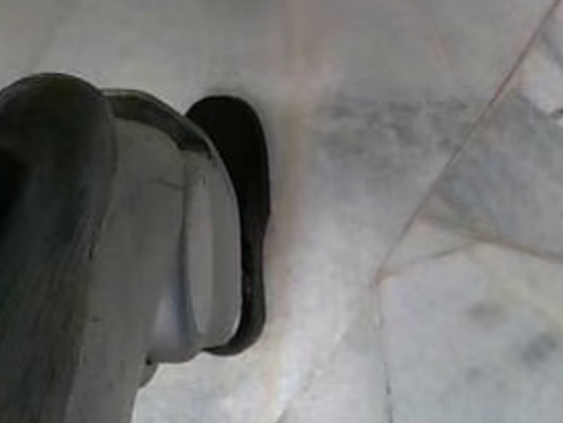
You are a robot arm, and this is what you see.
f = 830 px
**Between the spot at column 525, row 316 and the spot at column 74, row 129, which is at greater depth?**
The spot at column 525, row 316.

**Using depth, how far is the spot at column 525, row 316 from the spot at column 492, row 159 in m?**
0.12 meters.

**Estimate the distance that separates the spot at column 307, row 299 and the spot at column 507, row 70. [m]**
0.24 meters.

**I want the one farther from the camera, the spot at column 104, row 151 or the spot at column 492, row 159.**
The spot at column 492, row 159.

**Tell me the distance from the viewpoint to the spot at column 307, row 299. [m]**
0.65 meters.

**What distance is the spot at column 507, row 70 from the camera at in m?**
0.62 meters.

**Find the depth of the spot at column 318, row 118. [m]**
0.63 meters.

**Please give distance of the spot at column 318, row 118 from the spot at column 74, row 129. [m]**
0.55 meters.

